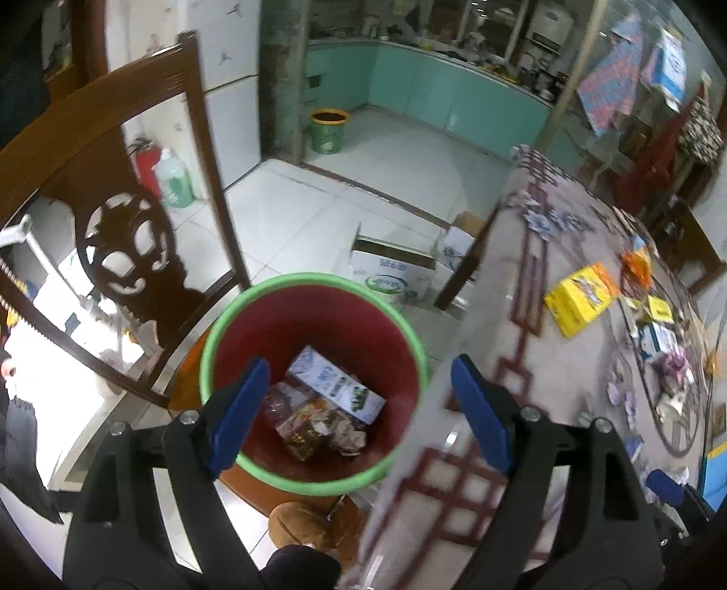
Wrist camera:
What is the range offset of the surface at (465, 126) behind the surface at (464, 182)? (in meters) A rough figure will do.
0.3 metres.
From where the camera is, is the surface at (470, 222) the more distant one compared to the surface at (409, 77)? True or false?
False.
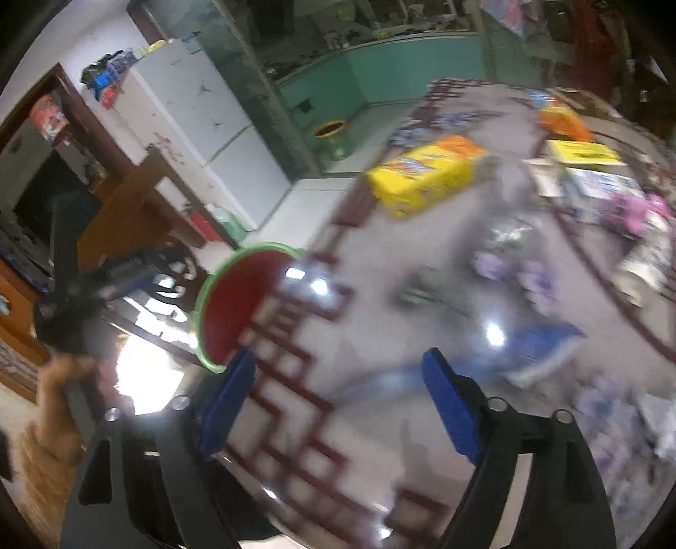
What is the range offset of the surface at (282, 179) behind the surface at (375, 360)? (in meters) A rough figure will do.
1.6 metres.
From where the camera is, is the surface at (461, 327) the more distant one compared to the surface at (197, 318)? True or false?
False.
